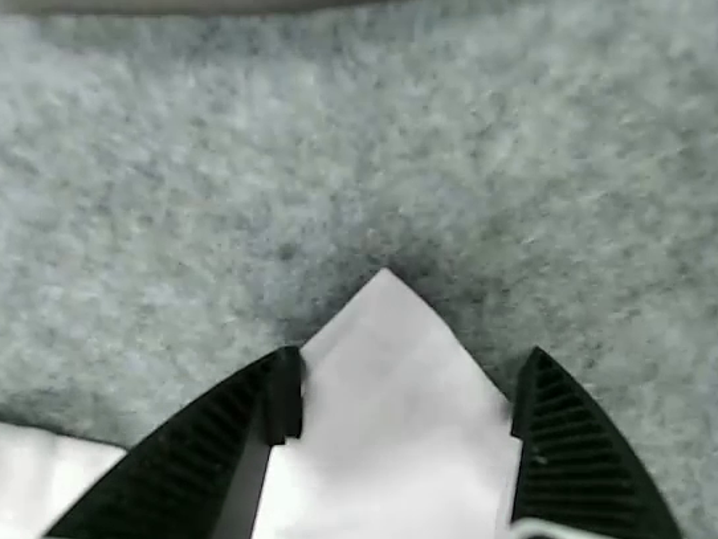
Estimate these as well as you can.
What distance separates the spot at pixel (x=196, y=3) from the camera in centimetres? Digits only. 7.9
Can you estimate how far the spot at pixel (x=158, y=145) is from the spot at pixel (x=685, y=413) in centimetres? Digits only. 12.2
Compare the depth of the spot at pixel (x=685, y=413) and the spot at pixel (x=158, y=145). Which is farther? spot at pixel (x=685, y=413)
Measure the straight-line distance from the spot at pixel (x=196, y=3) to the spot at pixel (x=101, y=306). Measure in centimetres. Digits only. 6.2
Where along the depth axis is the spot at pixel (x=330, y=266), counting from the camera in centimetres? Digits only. 11.2
